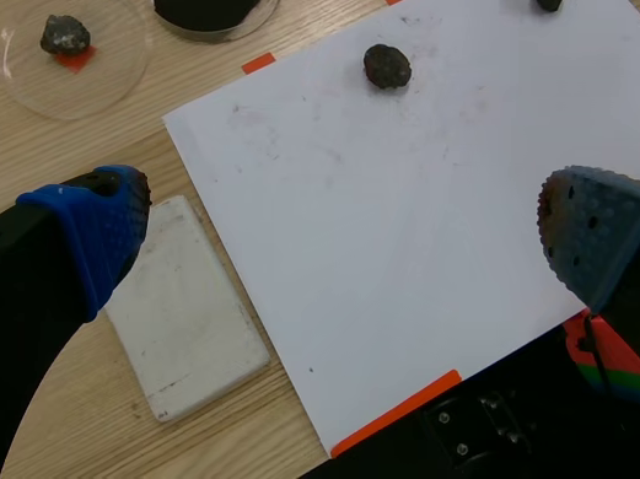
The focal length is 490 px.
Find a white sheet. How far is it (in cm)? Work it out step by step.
Position in the image: (399, 210)
Endpoints: (383, 9), (543, 332)
Span in pixels = √((543 - 383)² + (332 - 9)²) = 360 px
Physical span ≈ 21.0 cm
Distance from the camera = focal length × physical span / span in pixels = 490 × 21.0 / 360 = 28.6 cm
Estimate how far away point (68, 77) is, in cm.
29.3
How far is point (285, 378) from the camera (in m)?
0.245
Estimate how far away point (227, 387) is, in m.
0.234
